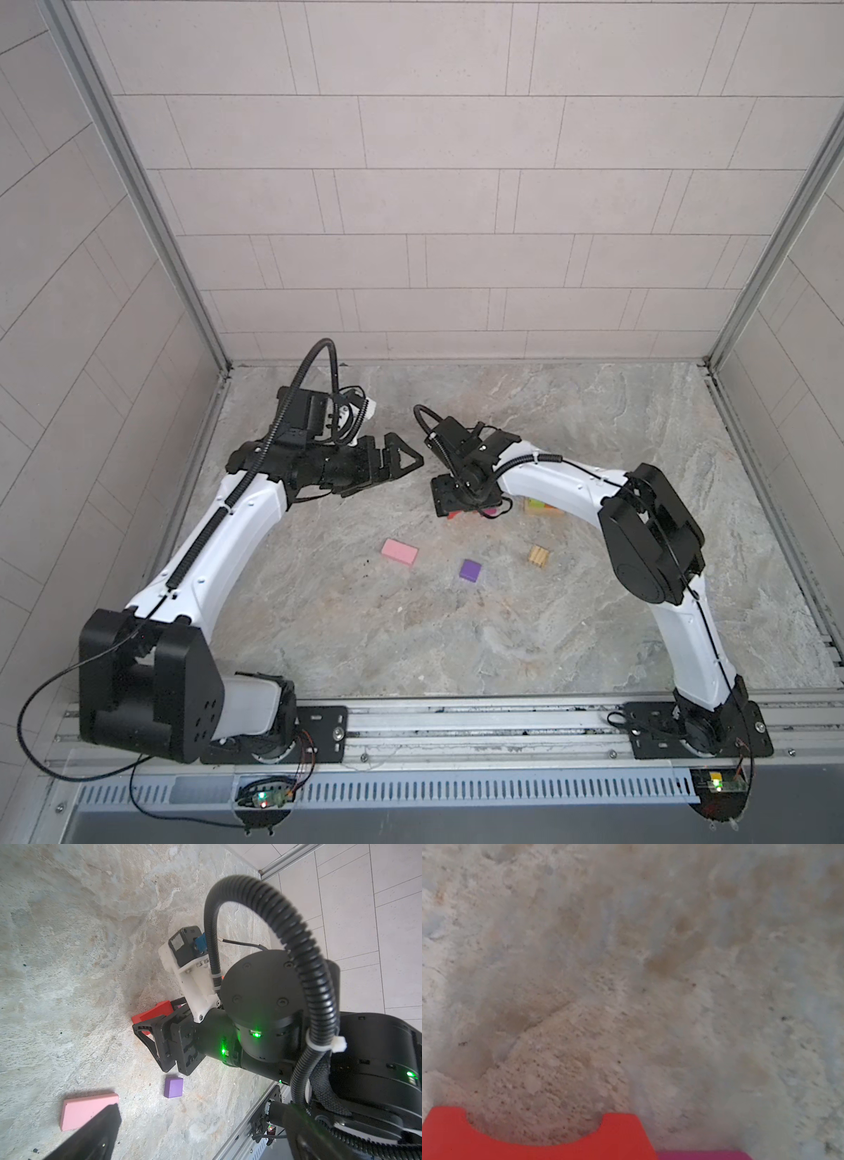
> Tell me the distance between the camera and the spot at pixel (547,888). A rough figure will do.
It's about 105 mm away.
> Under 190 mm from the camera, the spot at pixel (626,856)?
Yes
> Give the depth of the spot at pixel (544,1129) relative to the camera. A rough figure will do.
Looks like 117 mm.
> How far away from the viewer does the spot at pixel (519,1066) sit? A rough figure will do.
The spot at pixel (519,1066) sits about 112 mm away.
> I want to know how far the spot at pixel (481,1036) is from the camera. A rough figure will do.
Roughly 108 mm.
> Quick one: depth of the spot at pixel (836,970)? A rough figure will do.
125 mm from the camera.
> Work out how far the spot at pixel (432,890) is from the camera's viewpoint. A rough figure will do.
I'd estimate 97 mm.
